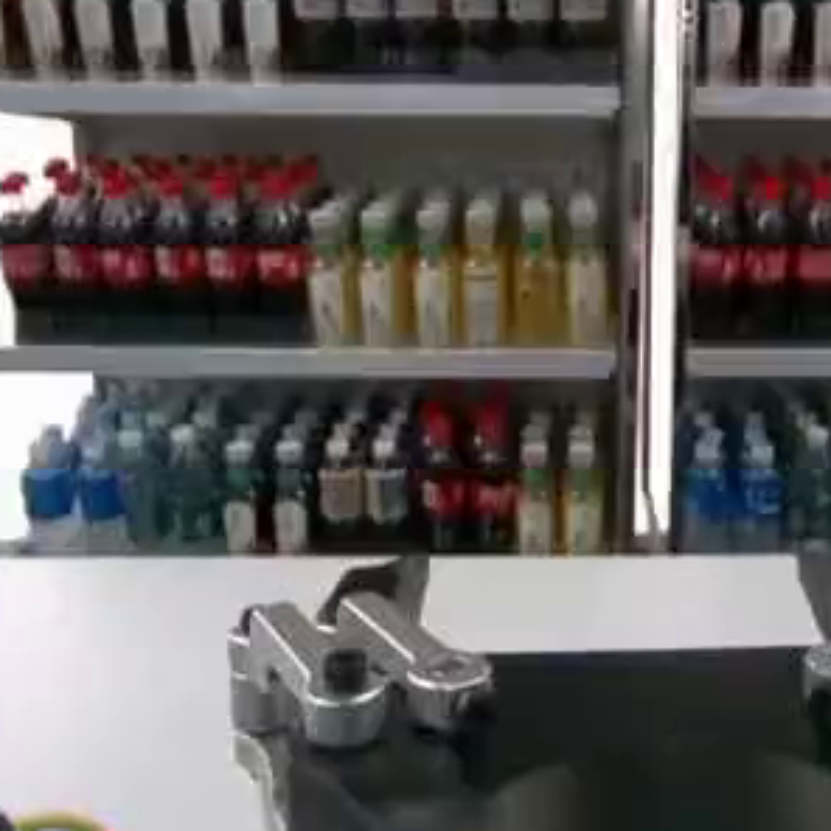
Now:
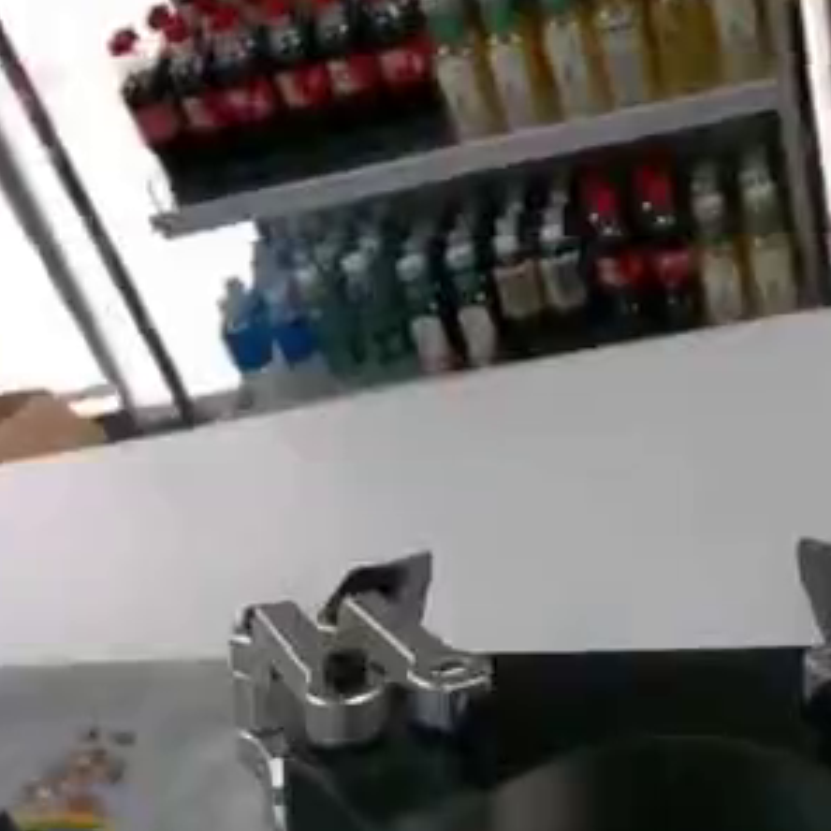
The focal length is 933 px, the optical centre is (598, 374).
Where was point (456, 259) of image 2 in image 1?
[285, 453]
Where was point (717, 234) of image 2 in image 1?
[538, 480]
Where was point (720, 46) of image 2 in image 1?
[569, 314]
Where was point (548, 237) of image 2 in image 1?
[380, 450]
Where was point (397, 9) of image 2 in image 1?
[286, 217]
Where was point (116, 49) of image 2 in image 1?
[4, 188]
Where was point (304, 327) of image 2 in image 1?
[114, 487]
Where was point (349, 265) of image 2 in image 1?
[178, 436]
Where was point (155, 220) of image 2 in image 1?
out of view
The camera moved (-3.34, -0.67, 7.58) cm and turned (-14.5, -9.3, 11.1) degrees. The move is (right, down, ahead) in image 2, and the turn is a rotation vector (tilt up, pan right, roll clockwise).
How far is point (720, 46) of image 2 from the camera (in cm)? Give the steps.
Match in image 1: (569, 314)
Lens distortion: small
Without the rotation = (569, 314) rotated by (14.5, 9.3, -11.1) degrees = (688, 59)
Parallax in x = 688 - 720 = -32 px
Pixels from centre = 688 - 598 = 90 px
Depth = (focal length * move right - pixels from centre * move ahead) / parallax = (933 * (-3.34) - 90 * 7.58) / (-32) = (-3116.22 - 682.2) / (-32) = -3798.42 / (-32) = 118.7 cm
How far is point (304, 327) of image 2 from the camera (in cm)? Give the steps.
Match in image 1: (114, 487)
Lens distortion: small
Without the rotation = (114, 487) rotated by (14.5, 9.3, -11.1) degrees = (302, 322)
Parallax in y = 322 - 327 = -5 px, too small to triangulate
Depth by eye: about 138.3 cm
